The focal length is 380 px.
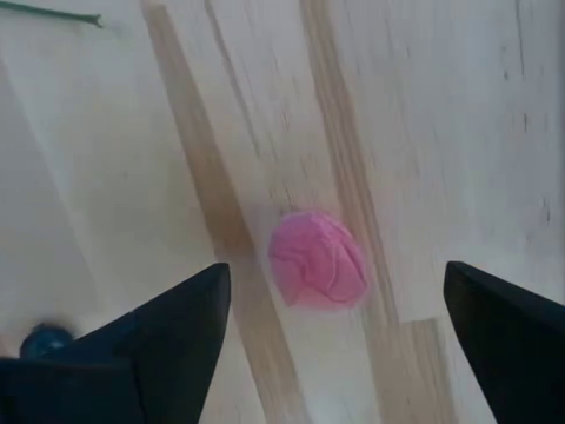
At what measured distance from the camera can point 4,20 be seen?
10.6cm

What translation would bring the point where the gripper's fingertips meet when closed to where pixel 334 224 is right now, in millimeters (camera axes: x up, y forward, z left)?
(15, 11, 1)

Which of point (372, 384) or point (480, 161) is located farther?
point (372, 384)

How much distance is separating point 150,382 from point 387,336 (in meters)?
0.090

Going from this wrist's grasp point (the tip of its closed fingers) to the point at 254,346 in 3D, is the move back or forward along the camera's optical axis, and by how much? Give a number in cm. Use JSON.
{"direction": "forward", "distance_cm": 2.7}

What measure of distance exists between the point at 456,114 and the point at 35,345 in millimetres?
157

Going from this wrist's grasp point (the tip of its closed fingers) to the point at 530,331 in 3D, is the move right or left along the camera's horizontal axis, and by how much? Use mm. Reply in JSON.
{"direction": "right", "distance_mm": 28}

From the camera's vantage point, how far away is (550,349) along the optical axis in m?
0.063

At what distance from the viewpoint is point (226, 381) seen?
0.458ft

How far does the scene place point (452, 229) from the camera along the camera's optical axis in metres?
0.118

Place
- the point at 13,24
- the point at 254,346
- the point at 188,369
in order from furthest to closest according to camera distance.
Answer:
the point at 254,346, the point at 13,24, the point at 188,369

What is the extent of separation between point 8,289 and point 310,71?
0.397ft

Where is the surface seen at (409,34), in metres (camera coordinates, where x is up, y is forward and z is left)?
(0.048, 0.102, -0.035)

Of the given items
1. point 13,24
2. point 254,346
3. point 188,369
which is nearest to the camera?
point 188,369

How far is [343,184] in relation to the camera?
0.115 m

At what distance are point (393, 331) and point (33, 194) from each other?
0.125 meters

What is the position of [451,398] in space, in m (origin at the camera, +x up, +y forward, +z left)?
(-0.070, 0.139, -0.064)

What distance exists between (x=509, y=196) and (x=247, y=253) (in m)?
0.084

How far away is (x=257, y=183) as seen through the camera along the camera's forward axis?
0.117 metres

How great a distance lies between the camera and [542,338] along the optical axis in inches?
2.55

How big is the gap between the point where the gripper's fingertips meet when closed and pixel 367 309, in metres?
0.027

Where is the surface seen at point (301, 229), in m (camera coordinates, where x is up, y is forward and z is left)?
(-0.005, 0.116, -0.006)

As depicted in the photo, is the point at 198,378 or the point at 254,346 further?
the point at 254,346

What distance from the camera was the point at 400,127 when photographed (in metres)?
0.109

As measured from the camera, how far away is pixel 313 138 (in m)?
0.112

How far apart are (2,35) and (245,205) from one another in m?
0.079
